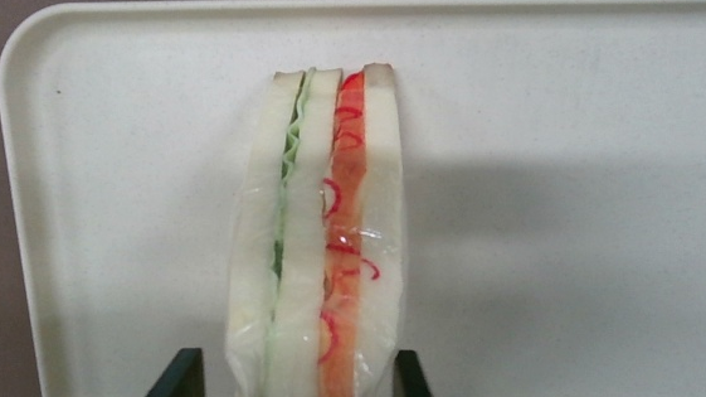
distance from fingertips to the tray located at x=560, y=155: 13.1 cm
